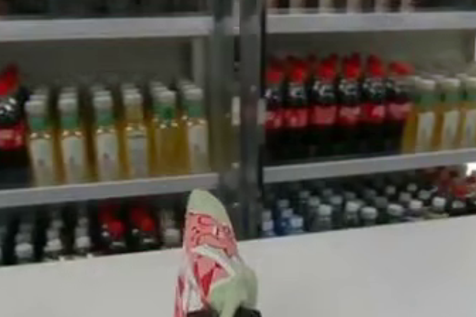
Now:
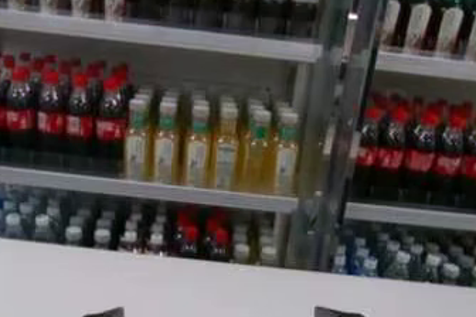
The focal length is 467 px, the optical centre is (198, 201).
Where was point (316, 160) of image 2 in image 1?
[227, 132]
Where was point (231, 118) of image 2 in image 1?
[136, 104]
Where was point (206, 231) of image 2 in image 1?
[131, 223]
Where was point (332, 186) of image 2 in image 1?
[247, 154]
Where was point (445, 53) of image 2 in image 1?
[328, 8]
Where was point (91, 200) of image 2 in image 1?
[4, 215]
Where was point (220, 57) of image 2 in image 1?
[112, 44]
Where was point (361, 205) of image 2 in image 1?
[278, 168]
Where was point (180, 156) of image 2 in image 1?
[90, 152]
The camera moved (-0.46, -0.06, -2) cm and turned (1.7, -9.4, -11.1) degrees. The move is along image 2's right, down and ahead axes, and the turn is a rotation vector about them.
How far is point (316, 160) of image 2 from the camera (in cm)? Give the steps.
Same point in image 1: (227, 132)
Lens distortion: small
With the camera's turn undone = (227, 132) rotated by (-1.7, 9.4, 11.1) degrees = (317, 159)
Parallax in x = 317 - 316 = 1 px, too small to triangulate
Depth by eye ~ 106.2 cm
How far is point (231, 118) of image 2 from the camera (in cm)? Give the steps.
Same point in image 1: (136, 104)
Lens distortion: small
With the camera's turn undone = (136, 104) rotated by (-1.7, 9.4, 11.1) degrees = (231, 116)
Parallax in y = 116 - 118 = -2 px, too small to triangulate
Depth by eye ~ 111.0 cm
